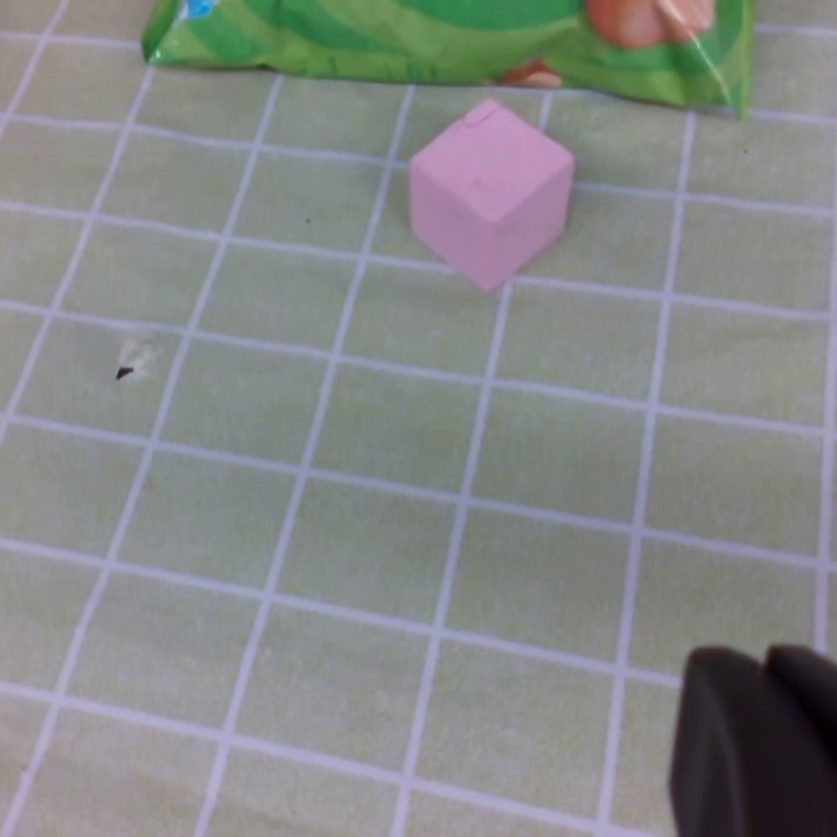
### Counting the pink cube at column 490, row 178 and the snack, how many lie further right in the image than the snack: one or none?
none

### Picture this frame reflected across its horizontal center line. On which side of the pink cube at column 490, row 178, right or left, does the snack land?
right

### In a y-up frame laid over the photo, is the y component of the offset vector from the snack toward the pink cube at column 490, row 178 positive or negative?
negative

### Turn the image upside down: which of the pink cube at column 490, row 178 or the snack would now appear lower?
the snack

